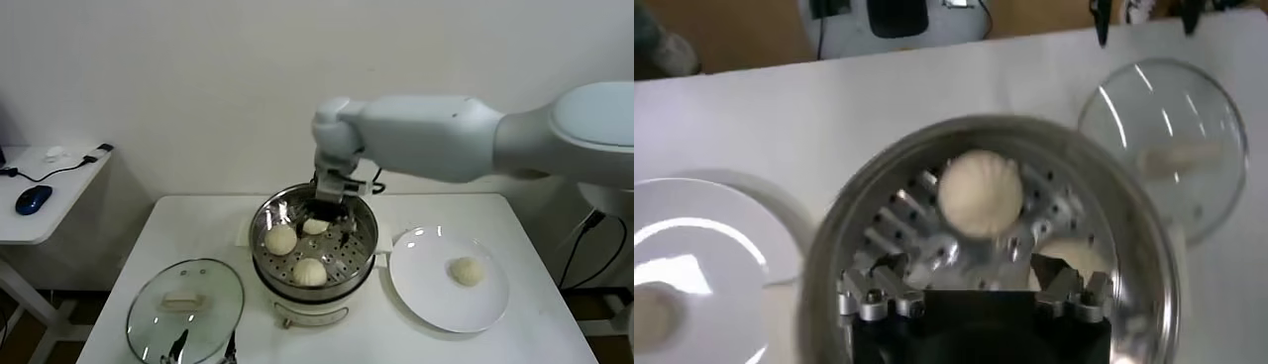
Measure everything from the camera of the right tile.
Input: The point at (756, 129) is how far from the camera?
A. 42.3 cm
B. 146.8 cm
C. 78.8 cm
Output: A
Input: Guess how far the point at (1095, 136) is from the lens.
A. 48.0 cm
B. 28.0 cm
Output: A
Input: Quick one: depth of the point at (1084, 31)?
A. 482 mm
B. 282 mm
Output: A
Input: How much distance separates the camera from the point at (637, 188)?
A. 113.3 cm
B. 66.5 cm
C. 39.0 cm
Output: C
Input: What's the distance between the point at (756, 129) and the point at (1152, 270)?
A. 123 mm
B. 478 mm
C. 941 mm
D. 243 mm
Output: B
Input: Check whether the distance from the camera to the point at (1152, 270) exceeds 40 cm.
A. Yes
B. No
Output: B
